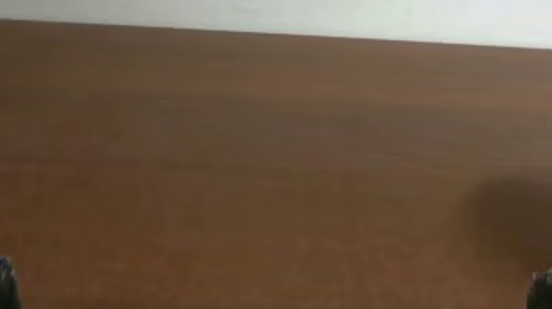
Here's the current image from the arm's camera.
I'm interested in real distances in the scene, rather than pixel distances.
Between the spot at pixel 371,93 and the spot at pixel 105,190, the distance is twenty-six centimetres.
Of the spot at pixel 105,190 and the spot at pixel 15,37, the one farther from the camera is the spot at pixel 15,37.
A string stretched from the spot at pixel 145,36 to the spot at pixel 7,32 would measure fifteen centimetres.
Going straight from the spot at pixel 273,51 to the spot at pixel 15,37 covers twenty-eight centimetres.
